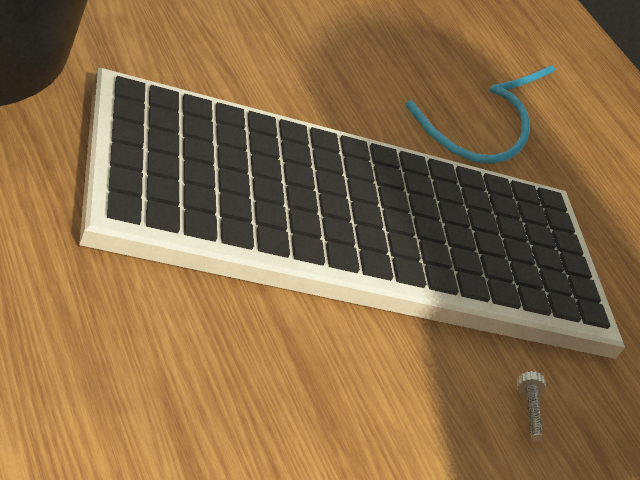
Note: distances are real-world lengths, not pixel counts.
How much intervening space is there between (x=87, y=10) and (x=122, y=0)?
0.099 ft

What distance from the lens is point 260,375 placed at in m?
0.52

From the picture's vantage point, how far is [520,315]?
0.60 m

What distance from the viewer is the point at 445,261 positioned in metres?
0.60

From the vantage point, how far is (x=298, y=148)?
62.7cm

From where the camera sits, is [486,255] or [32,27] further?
[486,255]

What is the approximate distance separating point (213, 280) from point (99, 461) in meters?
0.13

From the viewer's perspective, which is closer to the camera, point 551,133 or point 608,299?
point 608,299

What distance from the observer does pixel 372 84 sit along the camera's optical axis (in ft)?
2.43

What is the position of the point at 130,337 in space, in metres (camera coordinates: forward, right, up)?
(0.504, -0.085, -0.044)

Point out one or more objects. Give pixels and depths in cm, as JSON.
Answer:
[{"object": "keyboard", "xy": [335, 216], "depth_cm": 59.8}]

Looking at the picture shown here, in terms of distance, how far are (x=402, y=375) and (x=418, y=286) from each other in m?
0.05

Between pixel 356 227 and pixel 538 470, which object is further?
pixel 356 227

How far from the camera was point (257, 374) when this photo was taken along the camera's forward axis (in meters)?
0.52

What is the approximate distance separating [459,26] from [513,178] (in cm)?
19.6

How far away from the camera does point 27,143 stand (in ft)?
1.87

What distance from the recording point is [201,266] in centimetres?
54.7

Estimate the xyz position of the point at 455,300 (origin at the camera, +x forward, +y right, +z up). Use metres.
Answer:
(0.590, 0.071, -0.032)
